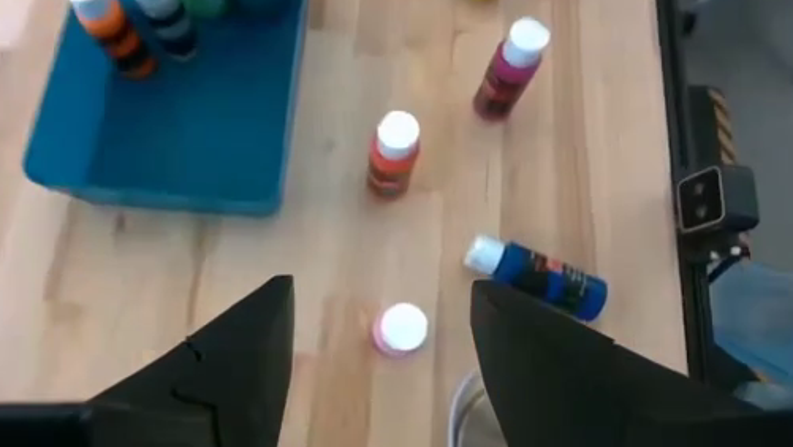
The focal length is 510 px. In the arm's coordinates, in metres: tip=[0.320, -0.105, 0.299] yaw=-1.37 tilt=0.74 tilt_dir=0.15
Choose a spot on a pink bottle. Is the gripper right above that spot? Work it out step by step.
Pink bottle: at (402, 330)
Where the gripper would land: (337, 383)
Gap right in the image ≈ 0.034 m
Gap up in the image ≈ 0.023 m
Image right, in the arm's axes = (cos(yaw), sin(yaw)) = (cos(-1.37), sin(-1.37)) = (0.199, -0.980)
Image up, in the arm's axes = (-sin(yaw), cos(yaw)) = (0.980, 0.199)
Move = gap right × image right + gap up × image up = 0.034 × (0.199, -0.980) + 0.023 × (0.980, 0.199) = (0.029, -0.029) m
Target = tip + move = (0.320, -0.105) + (0.029, -0.029) = (0.349, -0.134) m
Length of the move = √(0.029² + (-0.029)²) = 0.041 m
Lined up (within 0.02 m)? 0.041 ≥ 0.02, so no
